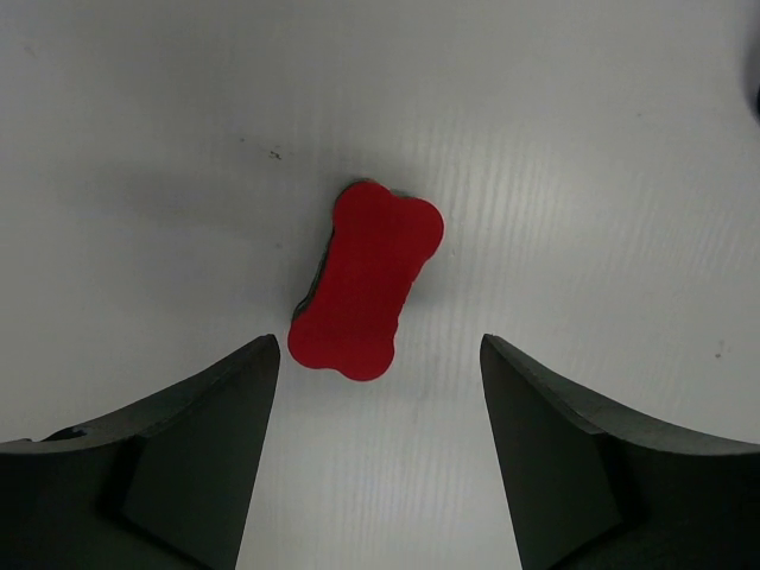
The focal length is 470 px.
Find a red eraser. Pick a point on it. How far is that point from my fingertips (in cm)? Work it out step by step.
Where the fingertips would meet: at (377, 346), depth ~ 14.9 cm
Red eraser: at (386, 234), depth ~ 16.1 cm
Forward = object depth - fingertip depth = 16.1 - 14.9 = 1.2 cm
Right of the fingertips ~ 0.3 cm
Down from the fingertips ~ -3.7 cm
Distance = sqrt(forward**2 + right**2 + down**2) = sqrt(1.2**2 + 0.3**2 + (-3.7)**2) = 3.9 cm
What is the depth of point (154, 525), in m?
0.071
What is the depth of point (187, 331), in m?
0.182
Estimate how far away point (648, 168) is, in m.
0.177
